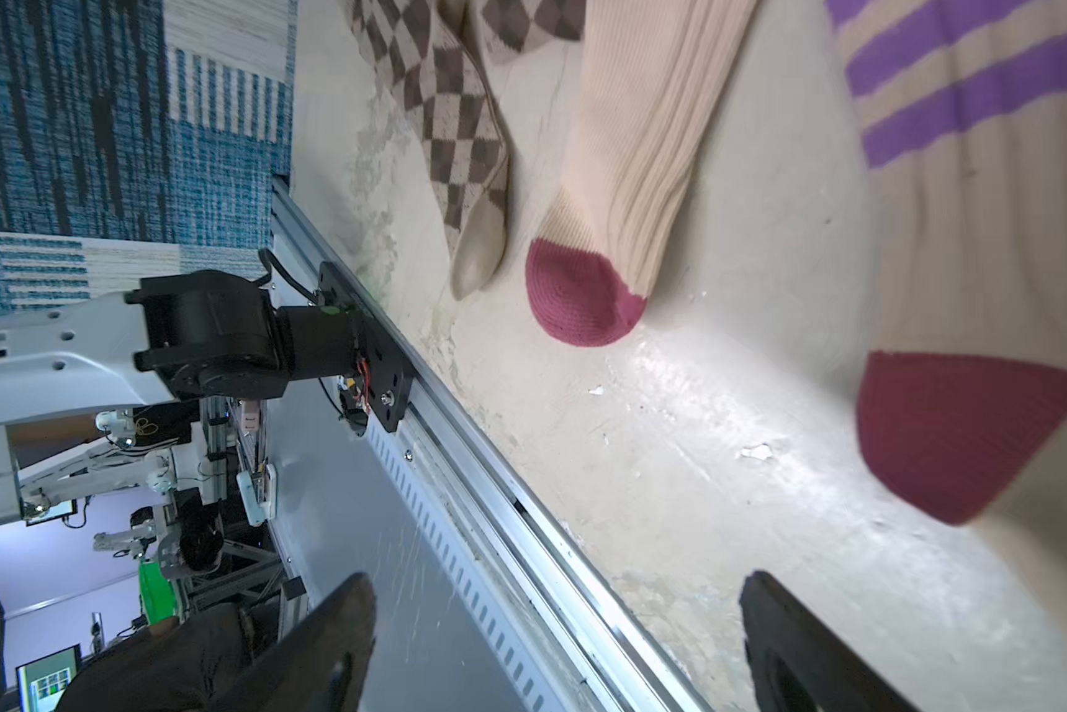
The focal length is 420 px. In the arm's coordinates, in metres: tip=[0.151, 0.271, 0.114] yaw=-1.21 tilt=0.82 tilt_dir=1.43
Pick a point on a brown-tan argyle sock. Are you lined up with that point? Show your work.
Brown-tan argyle sock: at (525, 22)
Spot straight below the gripper: (736, 477)
Error right in the image ≈ -0.100 m
Error up in the image ≈ 0.192 m
Image right, in the arm's axes = (cos(yaw), sin(yaw)) = (cos(-1.21), sin(-1.21)) = (0.353, -0.936)
Image up, in the arm's axes = (-sin(yaw), cos(yaw)) = (0.936, 0.353)
Move = error right · image right + error up · image up = -0.100 · (0.353, -0.936) + 0.192 · (0.936, 0.353) = (0.144, 0.161) m
Goal = tip + move = (0.151, 0.271) + (0.144, 0.161) = (0.295, 0.432) m
Distance to move = √(0.144² + 0.161²) = 0.216 m
Lined up (within 0.02 m)? 0.216 ≥ 0.02, so no
